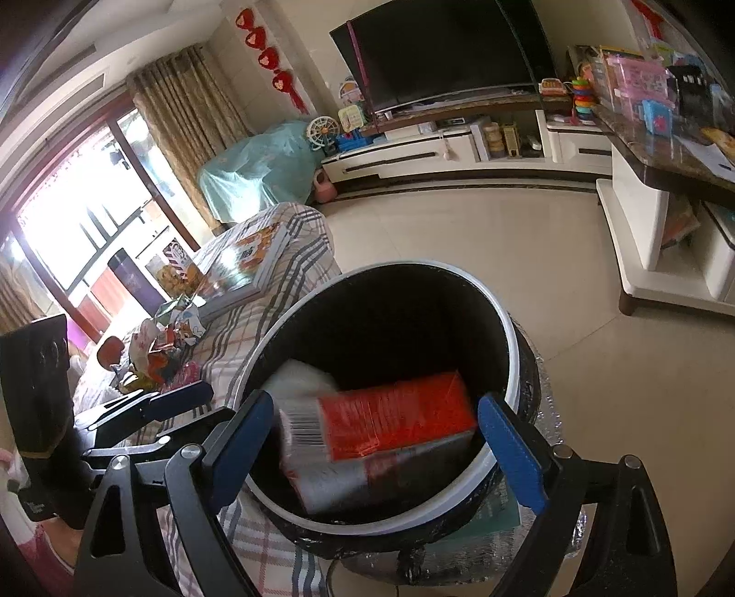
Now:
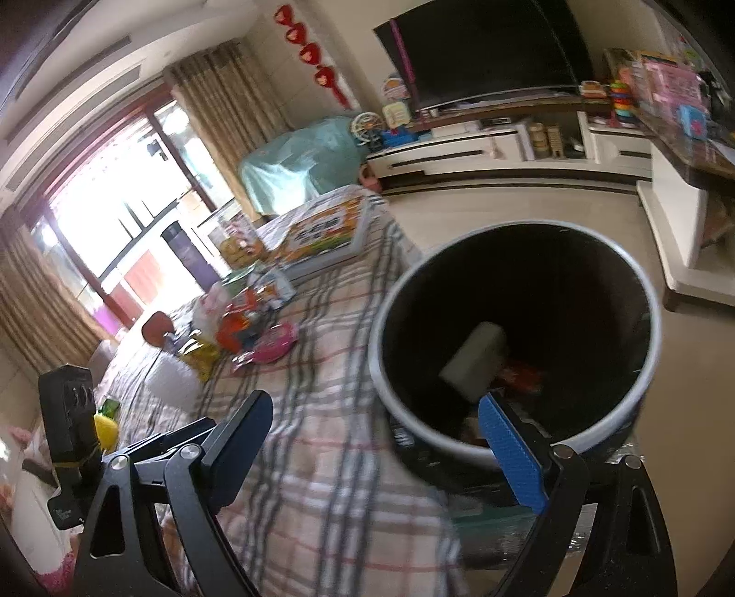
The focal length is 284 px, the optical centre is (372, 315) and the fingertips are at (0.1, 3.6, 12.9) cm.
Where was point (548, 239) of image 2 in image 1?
[424, 278]
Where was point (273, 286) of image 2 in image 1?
[187, 325]
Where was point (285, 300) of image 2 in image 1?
[198, 337]
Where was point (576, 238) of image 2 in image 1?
[452, 276]
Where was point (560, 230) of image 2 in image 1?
[435, 270]
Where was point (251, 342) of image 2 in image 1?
[171, 378]
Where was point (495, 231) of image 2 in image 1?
[373, 271]
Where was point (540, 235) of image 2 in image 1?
[417, 275]
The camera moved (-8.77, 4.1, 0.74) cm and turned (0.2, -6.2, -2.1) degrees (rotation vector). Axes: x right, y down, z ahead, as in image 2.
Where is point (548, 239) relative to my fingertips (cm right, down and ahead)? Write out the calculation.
Match in image 1: (424, 278)
Lens distortion: too large to triangulate
Estimated depth: about 20.4 cm
Right of the camera: about 15.1 cm
Down from the camera: about -6.6 cm
From the fingertips = (right, down, depth) - fingertips = (15.1, -6.6, 20.4) - (0.1, 3.6, 12.9) = (15.0, -10.2, 7.5) cm
Between the fingers? no
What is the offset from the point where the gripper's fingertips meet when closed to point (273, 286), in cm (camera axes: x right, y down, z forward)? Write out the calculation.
Match in image 1: (187, 325)
Lens distortion: too large to triangulate
Estimated depth: about 33.4 cm
Right of the camera: about -12.3 cm
Down from the camera: about -3.5 cm
From the fingertips = (right, down, depth) - fingertips = (-12.3, -3.5, 33.4) - (0.1, 3.6, 12.9) = (-12.4, -7.1, 20.5) cm
Between the fingers? no
